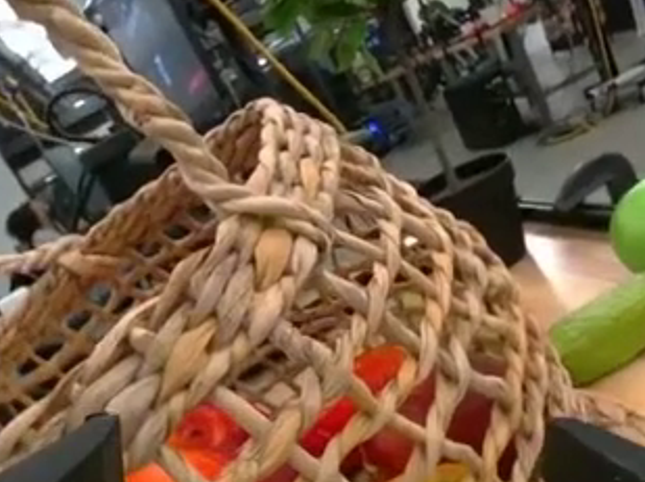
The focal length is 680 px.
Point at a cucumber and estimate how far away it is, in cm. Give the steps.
Position in the image: (608, 330)
Edges: (608, 293), (641, 351)
Size in pixels = sqrt((641 - 608)^2 + (351 - 293)^2) = 67 px
Physical size ≈ 4.3 cm
Depth = focal length * physical size / size in pixels = 680 * 4.3 / 67 = 43.6 cm
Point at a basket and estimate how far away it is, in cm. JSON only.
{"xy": [274, 266], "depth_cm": 18.2}
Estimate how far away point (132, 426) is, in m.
0.149
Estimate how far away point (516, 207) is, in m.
0.690
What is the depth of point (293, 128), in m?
0.252
